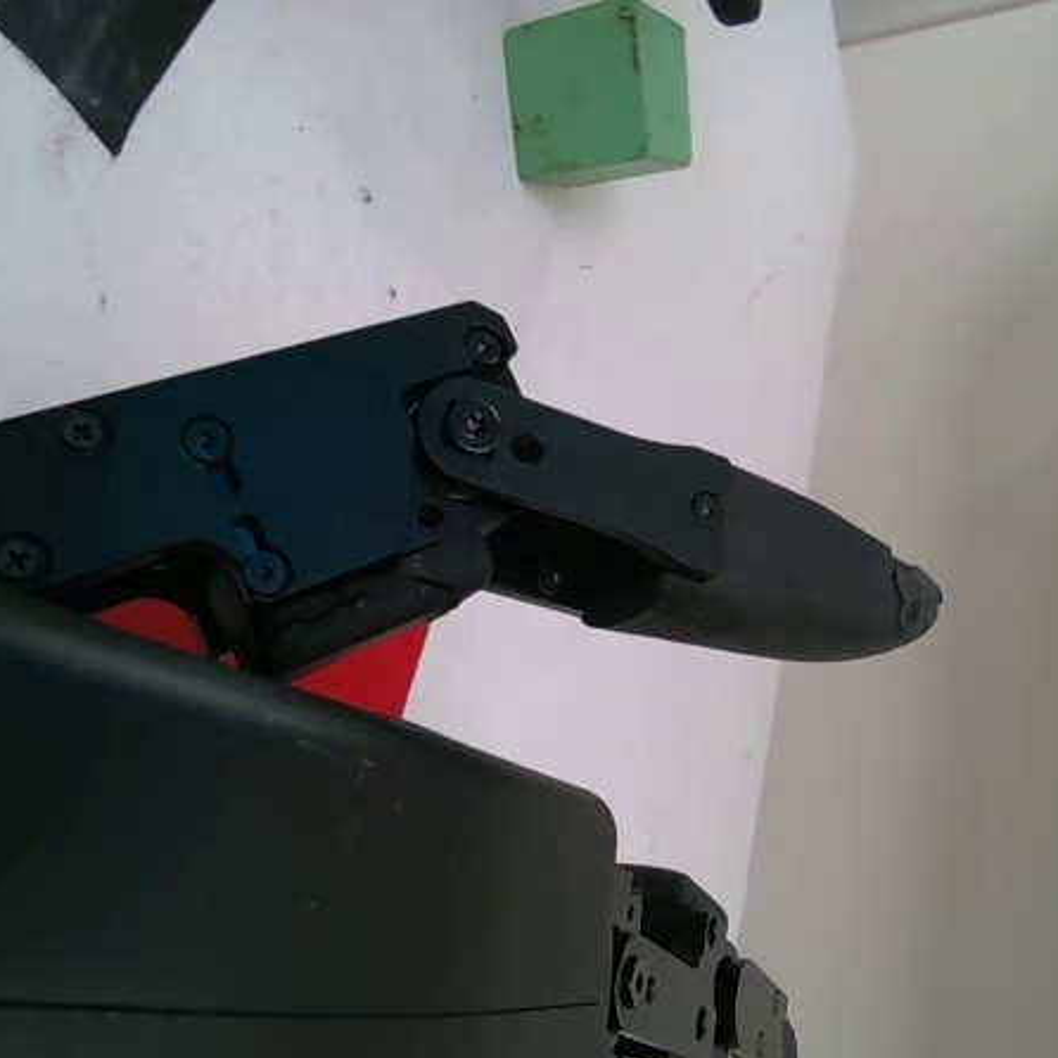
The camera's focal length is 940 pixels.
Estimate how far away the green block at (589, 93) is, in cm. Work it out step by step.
Actual size ≈ 6.1 cm
Opposite edges: (511, 102), (686, 82)
Size in the image = √((686 − 511)² + (102 − 82)²) = 176 px
Distance = focal length × actual size / size in the image = 940 × 6.1 / 176 = 32.6 cm
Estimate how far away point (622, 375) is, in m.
0.410
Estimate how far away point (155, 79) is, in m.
0.189
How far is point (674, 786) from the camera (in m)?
0.492
